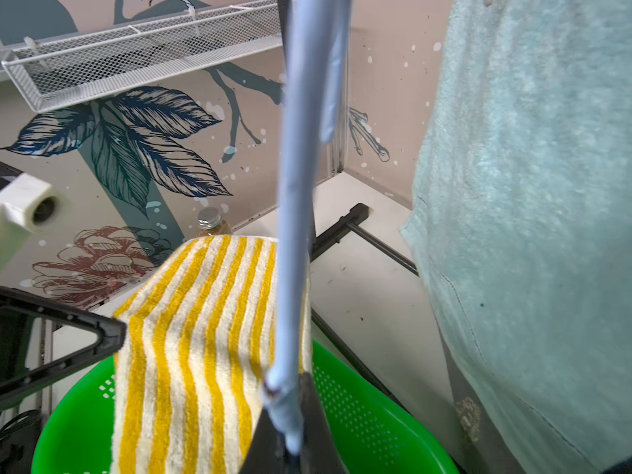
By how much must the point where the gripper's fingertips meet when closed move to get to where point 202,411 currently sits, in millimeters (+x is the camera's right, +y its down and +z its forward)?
(-57, 44, 53)

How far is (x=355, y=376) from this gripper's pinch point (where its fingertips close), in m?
0.212

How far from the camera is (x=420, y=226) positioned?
39.7cm

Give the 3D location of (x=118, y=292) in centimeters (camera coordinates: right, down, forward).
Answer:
(-44.9, 11.8, 56.4)

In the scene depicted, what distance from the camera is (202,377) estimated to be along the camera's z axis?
0.514ft

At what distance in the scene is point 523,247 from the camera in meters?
0.190

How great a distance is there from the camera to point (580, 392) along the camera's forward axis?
5.77 inches

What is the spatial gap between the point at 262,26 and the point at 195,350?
0.497 meters

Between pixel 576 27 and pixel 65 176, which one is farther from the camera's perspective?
pixel 65 176

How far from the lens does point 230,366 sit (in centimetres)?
16.1

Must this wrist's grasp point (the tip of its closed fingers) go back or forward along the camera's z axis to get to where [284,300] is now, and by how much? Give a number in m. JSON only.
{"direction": "back", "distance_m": 0.050}

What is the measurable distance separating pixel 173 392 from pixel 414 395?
0.316 metres

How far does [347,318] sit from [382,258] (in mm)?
138

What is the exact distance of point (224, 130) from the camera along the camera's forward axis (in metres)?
0.546

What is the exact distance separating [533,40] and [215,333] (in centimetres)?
24.7

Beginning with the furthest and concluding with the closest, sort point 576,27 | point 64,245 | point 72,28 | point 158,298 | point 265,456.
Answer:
point 64,245, point 72,28, point 158,298, point 576,27, point 265,456

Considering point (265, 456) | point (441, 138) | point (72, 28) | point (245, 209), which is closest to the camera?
point (265, 456)

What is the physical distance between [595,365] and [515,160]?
0.355ft

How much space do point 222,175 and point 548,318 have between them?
57.9cm

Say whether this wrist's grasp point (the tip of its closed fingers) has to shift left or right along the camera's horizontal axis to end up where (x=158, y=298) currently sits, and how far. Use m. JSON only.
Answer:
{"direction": "left", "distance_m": 0.105}

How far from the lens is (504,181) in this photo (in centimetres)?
19.0

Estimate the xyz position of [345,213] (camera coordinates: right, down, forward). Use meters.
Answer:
(0.065, -0.050, 0.617)

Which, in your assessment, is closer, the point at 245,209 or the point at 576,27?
the point at 576,27

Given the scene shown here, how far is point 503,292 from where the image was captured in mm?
208

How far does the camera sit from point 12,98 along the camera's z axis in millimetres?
333

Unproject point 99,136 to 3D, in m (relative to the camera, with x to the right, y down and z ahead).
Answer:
(-0.368, -0.159, 0.415)
